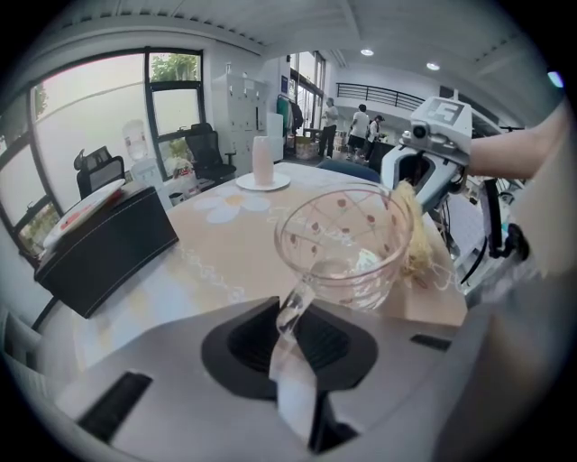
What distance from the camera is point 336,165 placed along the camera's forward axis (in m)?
0.555

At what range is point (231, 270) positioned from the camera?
0.516 feet

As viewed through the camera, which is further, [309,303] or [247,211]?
[247,211]

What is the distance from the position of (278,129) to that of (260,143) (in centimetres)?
278.8

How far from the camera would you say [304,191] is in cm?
34.1

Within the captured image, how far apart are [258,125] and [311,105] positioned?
266.5 centimetres

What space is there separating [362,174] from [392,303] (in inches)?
20.94

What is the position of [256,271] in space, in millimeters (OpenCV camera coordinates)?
(-36, 50, 159)

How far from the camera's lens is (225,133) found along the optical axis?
67.59 inches

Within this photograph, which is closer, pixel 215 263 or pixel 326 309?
pixel 326 309

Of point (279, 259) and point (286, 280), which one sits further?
point (279, 259)

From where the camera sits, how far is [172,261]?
0.518 feet

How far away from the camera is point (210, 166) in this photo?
6.101 feet

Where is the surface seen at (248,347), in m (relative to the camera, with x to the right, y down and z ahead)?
(-0.022, 0.069, 0.063)

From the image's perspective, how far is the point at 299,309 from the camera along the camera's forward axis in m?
0.094

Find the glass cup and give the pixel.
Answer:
[347, 249]

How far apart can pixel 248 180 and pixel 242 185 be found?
3.9 centimetres

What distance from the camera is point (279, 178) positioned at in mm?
399
